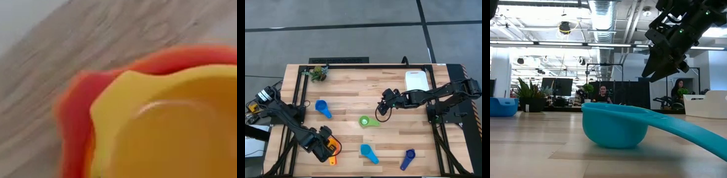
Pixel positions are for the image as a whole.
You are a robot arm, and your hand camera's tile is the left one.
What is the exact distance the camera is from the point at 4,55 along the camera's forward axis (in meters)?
0.159

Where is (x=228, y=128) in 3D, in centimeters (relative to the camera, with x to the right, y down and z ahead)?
(3.7, 1.4, 14.4)

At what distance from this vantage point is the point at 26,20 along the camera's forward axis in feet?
0.525

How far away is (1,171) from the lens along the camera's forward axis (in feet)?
0.543

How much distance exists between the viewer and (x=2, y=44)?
15.9 cm

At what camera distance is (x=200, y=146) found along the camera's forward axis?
14.6 cm

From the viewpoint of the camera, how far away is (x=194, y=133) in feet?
0.475

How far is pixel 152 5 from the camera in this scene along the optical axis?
17.3 cm

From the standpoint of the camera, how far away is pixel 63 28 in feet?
0.540

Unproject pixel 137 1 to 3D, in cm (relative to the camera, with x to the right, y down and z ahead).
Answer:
(0.7, -3.6, 17.1)

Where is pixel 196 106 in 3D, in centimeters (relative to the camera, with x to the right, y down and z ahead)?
(2.6, 0.6, 14.2)

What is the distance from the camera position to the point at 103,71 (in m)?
0.171

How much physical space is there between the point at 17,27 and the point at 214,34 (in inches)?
3.32
